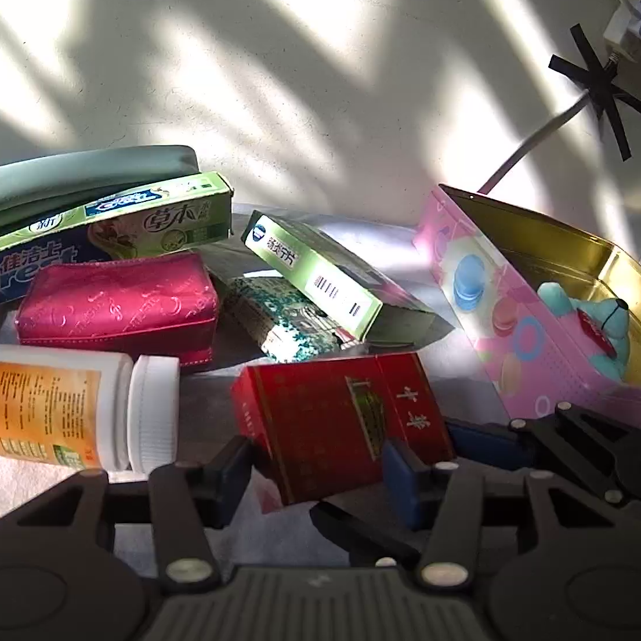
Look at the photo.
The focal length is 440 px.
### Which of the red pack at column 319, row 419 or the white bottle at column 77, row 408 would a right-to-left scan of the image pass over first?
the red pack

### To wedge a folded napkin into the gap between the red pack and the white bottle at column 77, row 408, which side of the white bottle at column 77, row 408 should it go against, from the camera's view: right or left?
right

